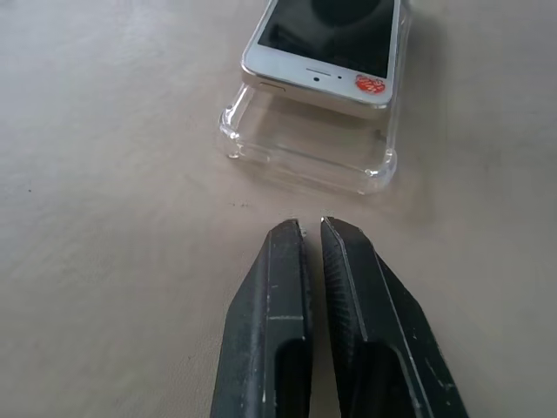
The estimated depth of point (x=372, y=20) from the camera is 5 inches.
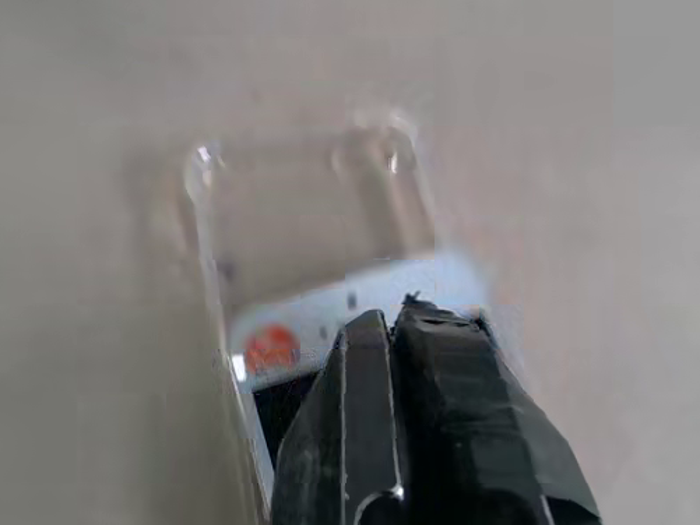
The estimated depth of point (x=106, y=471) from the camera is 4 inches.
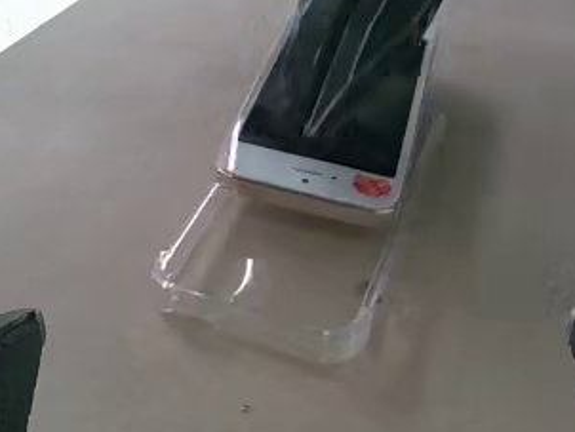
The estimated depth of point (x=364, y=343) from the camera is 8 inches.
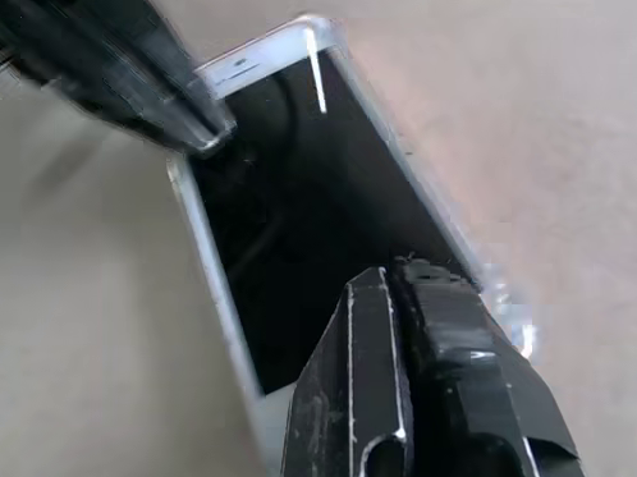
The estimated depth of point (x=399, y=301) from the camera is 3 inches.
